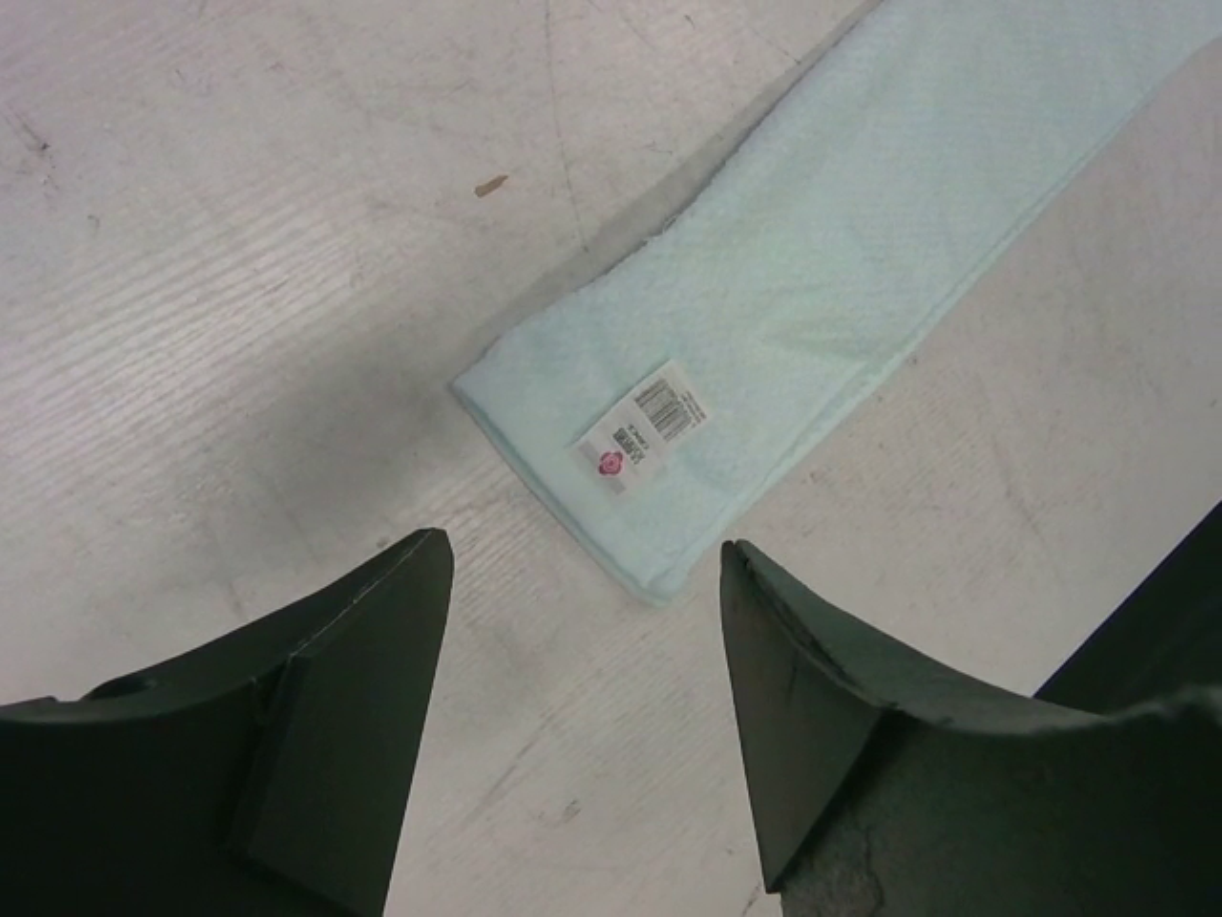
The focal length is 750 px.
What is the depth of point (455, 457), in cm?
25.4
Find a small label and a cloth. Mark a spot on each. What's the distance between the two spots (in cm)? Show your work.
Small label: at (631, 444), depth: about 27.7 cm
Cloth: at (867, 201), depth: about 30.3 cm
Offset across the image: about 13.9 cm
Depth offset = 30.3 - 27.7 = 2.6 cm
Total distance = sqrt(offset across the image^2 + depth offset^2) = sqrt(13.9^2 + 2.6^2) = 14.1 cm
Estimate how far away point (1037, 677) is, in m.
0.384
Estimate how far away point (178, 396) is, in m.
0.220
